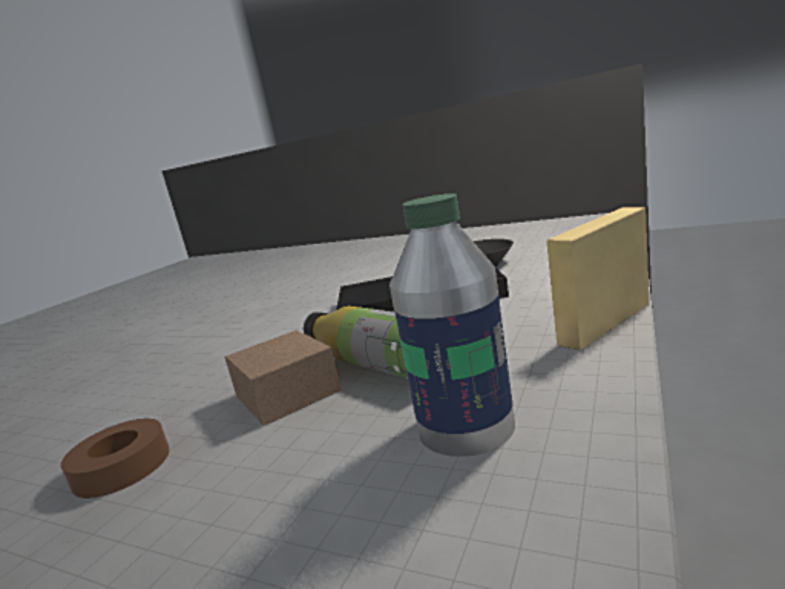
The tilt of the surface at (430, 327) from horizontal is 90°.
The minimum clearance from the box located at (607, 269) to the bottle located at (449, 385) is 9.6 centimeters.
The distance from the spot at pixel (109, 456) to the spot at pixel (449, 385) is 22.8 centimeters.
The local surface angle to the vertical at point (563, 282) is 0°.
